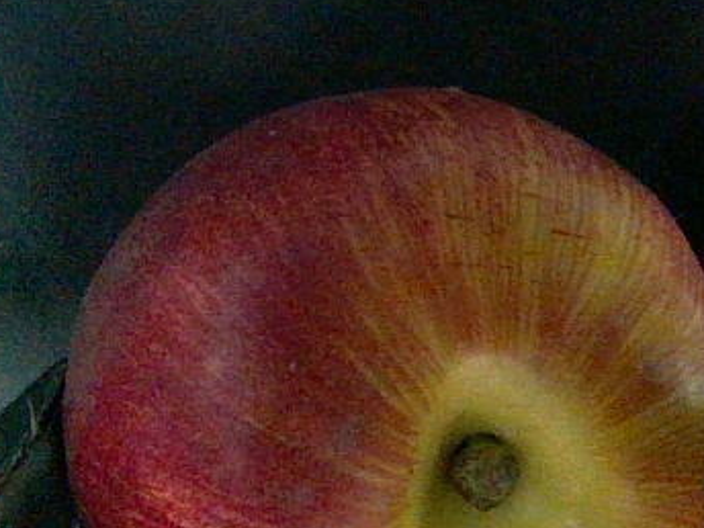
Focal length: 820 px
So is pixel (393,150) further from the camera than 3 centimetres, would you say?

Yes.

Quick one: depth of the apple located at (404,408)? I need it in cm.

7.5 centimetres.

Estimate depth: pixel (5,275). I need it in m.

0.122 metres.

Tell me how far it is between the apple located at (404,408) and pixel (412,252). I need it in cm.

1.4 centimetres.

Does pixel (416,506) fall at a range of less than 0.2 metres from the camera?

Yes.

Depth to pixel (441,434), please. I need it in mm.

79 millimetres.

